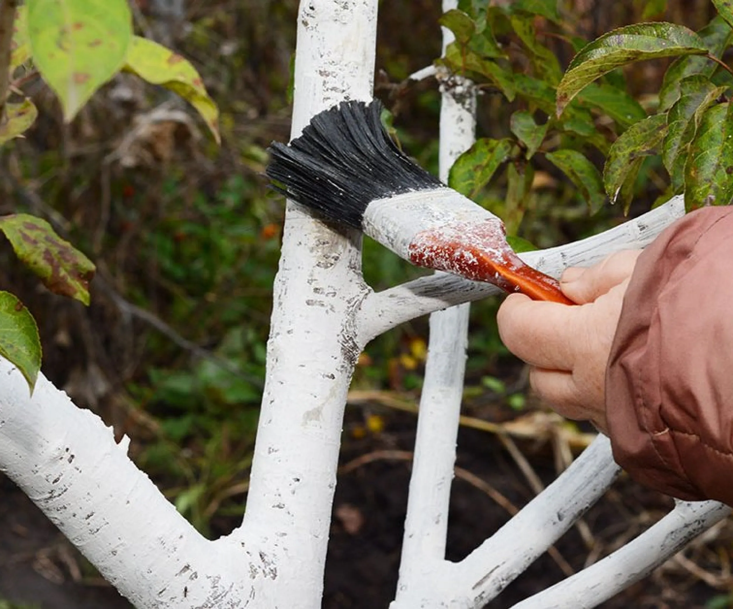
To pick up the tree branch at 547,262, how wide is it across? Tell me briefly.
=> Around 22 millimetres, I'd say.
